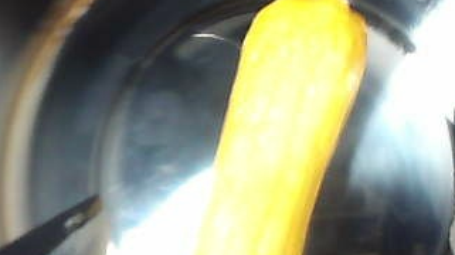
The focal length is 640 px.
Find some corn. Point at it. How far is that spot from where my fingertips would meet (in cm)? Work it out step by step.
Where the fingertips would meet: at (280, 212), depth ≈ 13.4 cm
Corn: at (302, 61), depth ≈ 19.4 cm
Forward = object depth - fingertip depth = 19.4 - 13.4 = 6.0 cm
Right of the fingertips ≈ 0.7 cm
Down from the fingertips ≈ -3.4 cm
Straight-line distance = sqrt(forward^2 + right^2 + down^2) = sqrt(6.0^2 + 0.7^2 + (-3.4)^2) = 6.9 cm
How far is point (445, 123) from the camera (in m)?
0.24
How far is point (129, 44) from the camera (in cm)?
24.3
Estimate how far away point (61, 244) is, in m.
0.11
